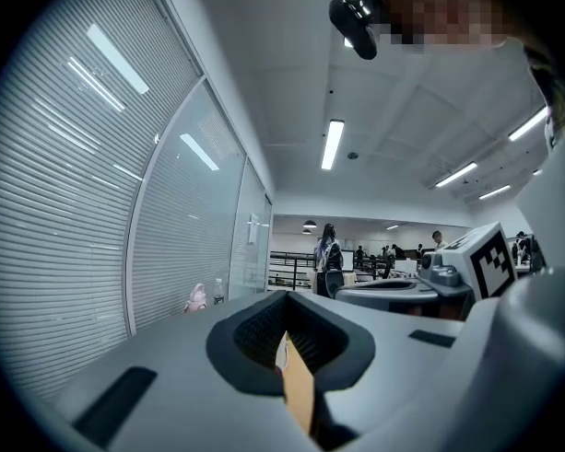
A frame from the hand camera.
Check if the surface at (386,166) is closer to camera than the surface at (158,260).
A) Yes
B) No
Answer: B) No
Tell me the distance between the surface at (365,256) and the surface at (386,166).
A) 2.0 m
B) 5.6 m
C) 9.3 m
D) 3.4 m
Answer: D) 3.4 m
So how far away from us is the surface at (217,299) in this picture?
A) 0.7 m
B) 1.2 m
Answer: A) 0.7 m
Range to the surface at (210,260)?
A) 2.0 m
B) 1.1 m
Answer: B) 1.1 m
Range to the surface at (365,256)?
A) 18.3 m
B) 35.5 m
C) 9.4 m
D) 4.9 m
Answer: D) 4.9 m
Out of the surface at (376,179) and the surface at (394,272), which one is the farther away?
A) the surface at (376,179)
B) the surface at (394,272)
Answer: A) the surface at (376,179)
